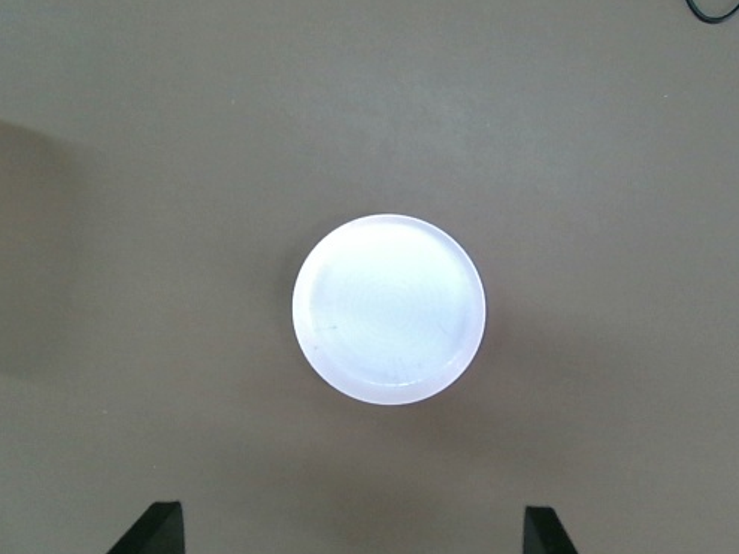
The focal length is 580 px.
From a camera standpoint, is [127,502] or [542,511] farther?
[127,502]

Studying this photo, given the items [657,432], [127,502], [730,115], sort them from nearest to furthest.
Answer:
[730,115]
[657,432]
[127,502]

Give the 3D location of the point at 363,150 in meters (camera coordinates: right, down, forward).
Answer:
(-0.005, -0.119, 0.554)

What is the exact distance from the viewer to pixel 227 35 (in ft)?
1.833

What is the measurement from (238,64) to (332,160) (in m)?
0.125

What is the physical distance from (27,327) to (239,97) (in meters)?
0.330

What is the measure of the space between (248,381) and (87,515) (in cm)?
24.9

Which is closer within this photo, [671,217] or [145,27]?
[671,217]

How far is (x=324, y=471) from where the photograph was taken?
0.596m

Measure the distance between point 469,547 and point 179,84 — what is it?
21.55 inches

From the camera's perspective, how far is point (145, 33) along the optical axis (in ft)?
1.865

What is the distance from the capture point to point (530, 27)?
1.717 ft

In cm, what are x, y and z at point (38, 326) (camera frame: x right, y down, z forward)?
(-34.8, 5.2, 61.8)

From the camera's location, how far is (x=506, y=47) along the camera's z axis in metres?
0.528

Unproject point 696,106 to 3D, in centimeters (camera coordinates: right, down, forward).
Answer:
(29.5, -15.3, 51.2)

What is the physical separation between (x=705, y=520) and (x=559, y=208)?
0.350 meters

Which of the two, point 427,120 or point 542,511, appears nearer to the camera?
point 542,511

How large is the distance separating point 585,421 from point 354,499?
251 millimetres

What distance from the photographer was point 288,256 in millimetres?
575

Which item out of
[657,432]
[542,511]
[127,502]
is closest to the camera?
[542,511]

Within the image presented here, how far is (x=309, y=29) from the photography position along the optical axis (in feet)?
1.799

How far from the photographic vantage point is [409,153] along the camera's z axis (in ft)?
1.802

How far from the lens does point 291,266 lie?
576 mm
